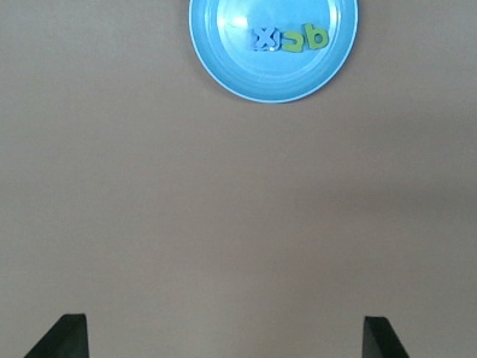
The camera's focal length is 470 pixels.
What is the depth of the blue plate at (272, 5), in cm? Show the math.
Actual span ≈ 19.8 cm
Edges: (189, 15), (357, 15)
Apparent span = 357 − 189 = 168 px
Distance = focal length × actual span ÷ apparent span = 470 × 19.8 ÷ 168 = 55.4 cm
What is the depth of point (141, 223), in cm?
64.0
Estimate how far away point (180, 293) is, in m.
0.66
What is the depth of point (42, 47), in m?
0.59
